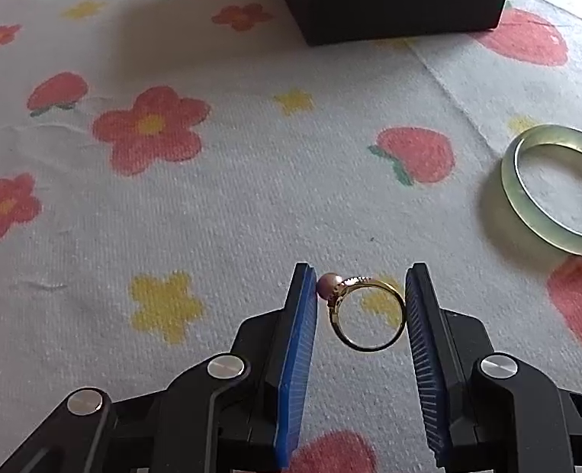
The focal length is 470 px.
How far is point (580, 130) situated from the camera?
18.9 centimetres

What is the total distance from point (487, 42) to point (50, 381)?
28.1 cm

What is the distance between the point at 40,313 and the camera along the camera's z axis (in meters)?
0.148

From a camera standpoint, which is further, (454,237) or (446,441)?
(454,237)

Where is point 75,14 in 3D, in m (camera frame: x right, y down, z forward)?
(-0.152, -0.142, 0.270)

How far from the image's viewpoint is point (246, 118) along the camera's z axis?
0.205 meters

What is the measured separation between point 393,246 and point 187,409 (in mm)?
112

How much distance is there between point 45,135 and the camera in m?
0.200

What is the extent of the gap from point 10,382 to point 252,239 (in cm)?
10.2

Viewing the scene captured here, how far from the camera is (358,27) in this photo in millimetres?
235

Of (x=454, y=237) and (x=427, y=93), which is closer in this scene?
(x=454, y=237)

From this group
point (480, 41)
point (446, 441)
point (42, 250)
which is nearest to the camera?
point (446, 441)

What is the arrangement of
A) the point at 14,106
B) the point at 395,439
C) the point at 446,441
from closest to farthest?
1. the point at 446,441
2. the point at 395,439
3. the point at 14,106

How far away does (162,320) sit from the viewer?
0.149m

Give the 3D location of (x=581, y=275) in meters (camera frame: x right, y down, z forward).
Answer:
(0.109, 0.018, 0.154)

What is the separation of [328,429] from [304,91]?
0.153 meters

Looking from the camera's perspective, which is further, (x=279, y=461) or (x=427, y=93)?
(x=427, y=93)

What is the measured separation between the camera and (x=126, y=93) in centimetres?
21.7

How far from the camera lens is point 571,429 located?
0.061 meters

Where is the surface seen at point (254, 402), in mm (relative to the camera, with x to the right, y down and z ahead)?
(-7, 28, 76)

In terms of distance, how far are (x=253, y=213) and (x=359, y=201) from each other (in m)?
0.040

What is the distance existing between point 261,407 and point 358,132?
0.149 meters

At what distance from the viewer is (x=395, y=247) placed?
16.5cm
